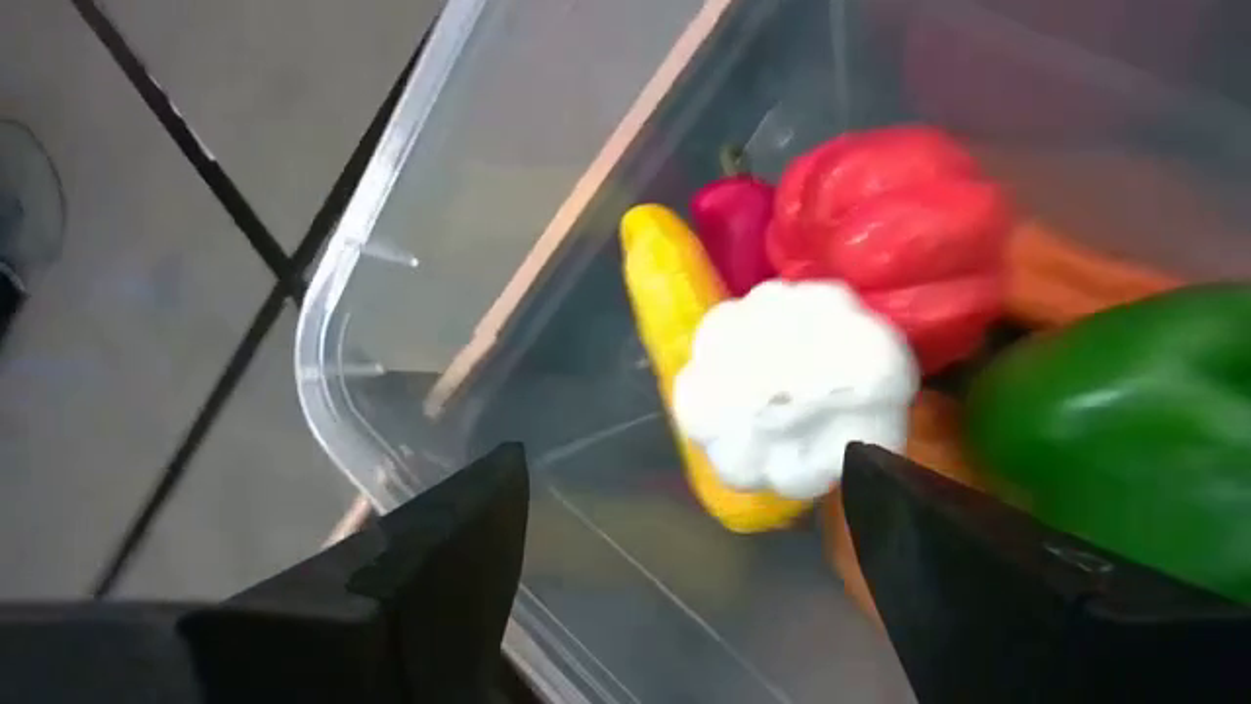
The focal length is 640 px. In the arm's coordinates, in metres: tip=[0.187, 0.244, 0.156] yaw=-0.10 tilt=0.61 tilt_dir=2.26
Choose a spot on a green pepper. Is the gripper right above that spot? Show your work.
Green pepper: pixel (1122, 431)
Where the gripper would land: (773, 445)
Gap right in the picture ≈ 0.074 m
Gap up in the picture ≈ 0.004 m
Picture right, in the arm's axes = (cos(yaw), sin(yaw)) = (cos(-0.10), sin(-0.10)) = (0.995, -0.100)
Picture up, in the arm's axes = (-sin(yaw), cos(yaw)) = (0.100, 0.995)
Move = gap right × picture right + gap up × picture up = 0.074 × (0.995, -0.100) + 0.004 × (0.100, 0.995) = (0.074, -0.003) m
Target = tip + move = (0.187, 0.244) + (0.074, -0.003) = (0.261, 0.241) m
Length of the move = √(0.074² + (-0.003)²) = 0.074 m
Lined up (within 0.02 m)? 0.074 ≥ 0.02, so no
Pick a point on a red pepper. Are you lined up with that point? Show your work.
Red pepper: pixel (890, 206)
Where the gripper would land: (773, 445)
Gap right in the picture ≈ 0.027 m
Gap up in the picture ≈ 0.070 m
Picture right, in the arm's axes = (cos(yaw), sin(yaw)) = (cos(-0.10), sin(-0.10)) = (0.995, -0.100)
Picture up, in the arm's axes = (-sin(yaw), cos(yaw)) = (0.100, 0.995)
Move = gap right × picture right + gap up × picture up = 0.027 × (0.995, -0.100) + 0.070 × (0.100, 0.995) = (0.034, 0.067) m
Target = tip + move = (0.187, 0.244) + (0.034, 0.067) = (0.221, 0.311) m
Length of the move = √(0.034² + 0.067²) = 0.075 m
Lined up (within 0.02 m)? 0.075 ≥ 0.02, so no
